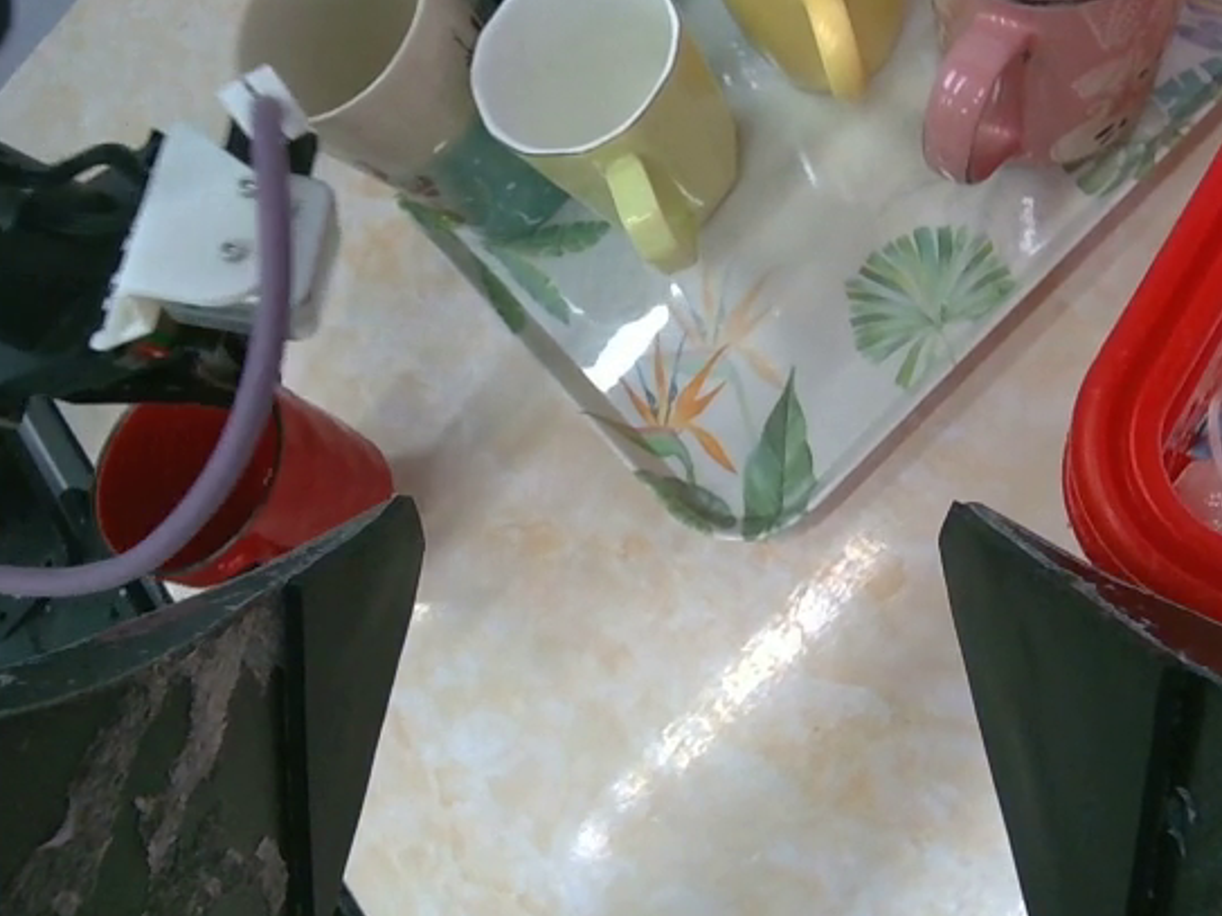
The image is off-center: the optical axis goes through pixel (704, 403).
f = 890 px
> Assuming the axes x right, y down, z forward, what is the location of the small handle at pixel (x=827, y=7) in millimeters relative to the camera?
(44, -140, 311)
